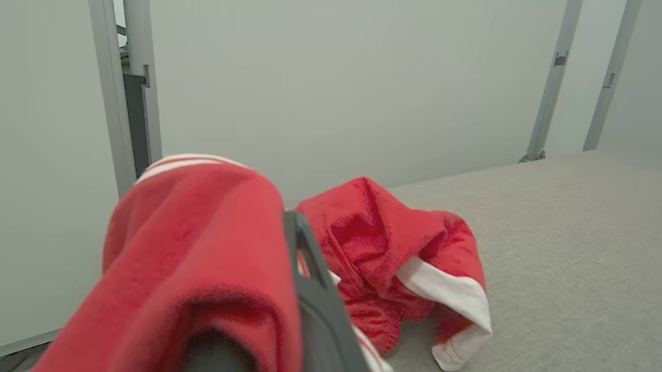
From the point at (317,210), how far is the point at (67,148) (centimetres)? 46.8 centimeters
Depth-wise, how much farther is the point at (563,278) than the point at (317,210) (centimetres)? 9.1 centimeters
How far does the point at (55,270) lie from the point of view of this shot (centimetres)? 60.4 centimeters
